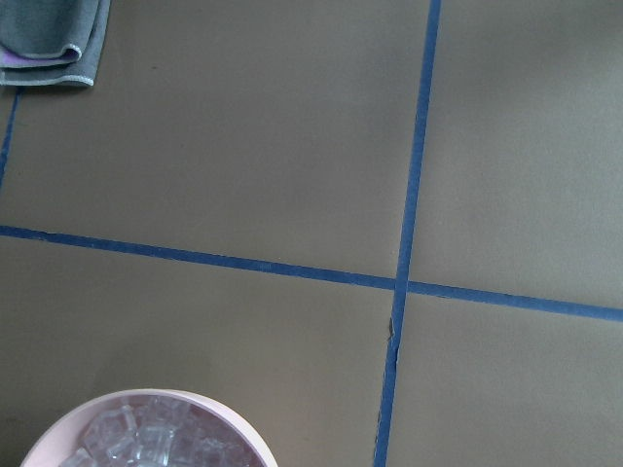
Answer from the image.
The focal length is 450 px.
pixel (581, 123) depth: 39.4 cm.
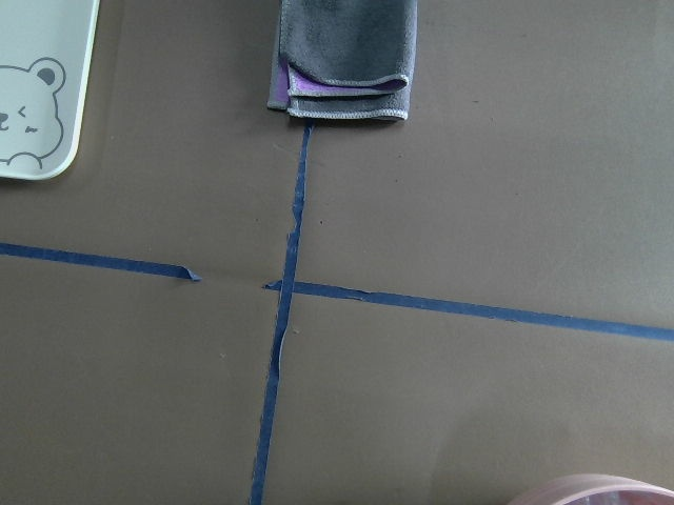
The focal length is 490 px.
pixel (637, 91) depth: 42.3 cm.
